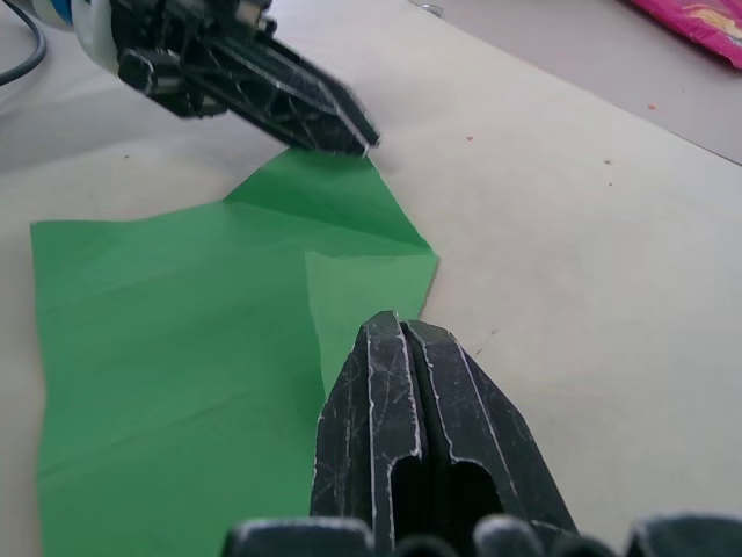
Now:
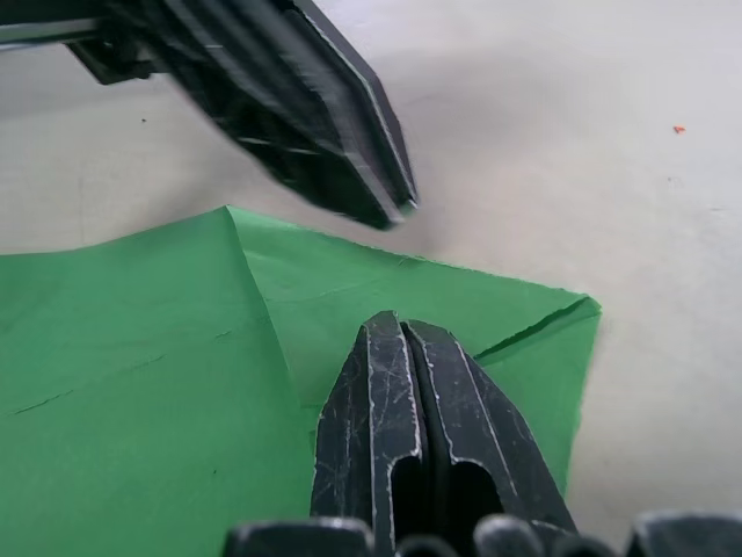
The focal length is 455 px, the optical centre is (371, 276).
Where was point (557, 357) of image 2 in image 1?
[401, 261]
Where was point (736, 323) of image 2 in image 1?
[505, 235]
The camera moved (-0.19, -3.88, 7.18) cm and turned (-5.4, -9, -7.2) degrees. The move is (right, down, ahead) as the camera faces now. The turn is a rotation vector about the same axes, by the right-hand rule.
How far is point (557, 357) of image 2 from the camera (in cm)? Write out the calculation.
Match in image 1: (401, 261)
Lens distortion: small
With the camera's turn undone = (401, 261) rotated by (5.4, 9, 7.2) degrees = (479, 226)
Parallax in y = 226 - 357 = -131 px
Pixels from centre = 226 - 276 = -50 px
Depth = (focal length * move down - pixels from centre * move ahead) / parallax = (455 * (-3.88) - (-50) * 7.18) / (-131) = (-1765.4 - (-359)) / (-131) = -1406.4 / (-131) = 10.7 cm
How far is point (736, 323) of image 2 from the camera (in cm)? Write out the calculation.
Match in image 1: (505, 235)
Lens distortion: small
With the camera's turn undone = (505, 235) rotated by (5.4, 9, 7.2) degrees = (596, 211)
Parallax in x = 596 - 736 = -140 px
Pixels from centre = 596 - 371 = 225 px
Depth = (focal length * move right - pixels from centre * move ahead) / parallax = (455 * (-0.19) - 225 * 7.18) / (-140) = (-86.45 - 1615.5) / (-140) = -1701.95 / (-140) = 12.2 cm
